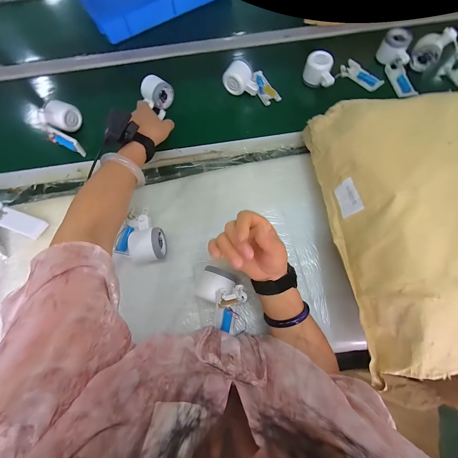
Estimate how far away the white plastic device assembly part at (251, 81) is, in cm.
54.5
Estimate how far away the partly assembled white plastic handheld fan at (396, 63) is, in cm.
55.0
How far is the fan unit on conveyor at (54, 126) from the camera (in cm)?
50.4
